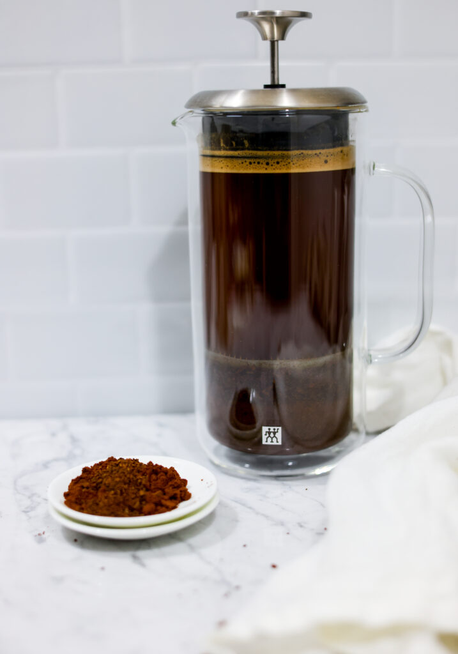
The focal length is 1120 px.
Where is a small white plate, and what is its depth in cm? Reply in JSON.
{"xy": [184, 508], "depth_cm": 59.2}
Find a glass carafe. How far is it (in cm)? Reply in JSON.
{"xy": [283, 270], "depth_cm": 62.6}
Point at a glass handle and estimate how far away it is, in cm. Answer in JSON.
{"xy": [423, 269], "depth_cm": 68.4}
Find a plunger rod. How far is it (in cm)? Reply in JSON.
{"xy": [274, 62], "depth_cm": 63.6}
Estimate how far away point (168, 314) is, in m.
0.77
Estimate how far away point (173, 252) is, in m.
0.76
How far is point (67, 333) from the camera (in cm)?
77.3
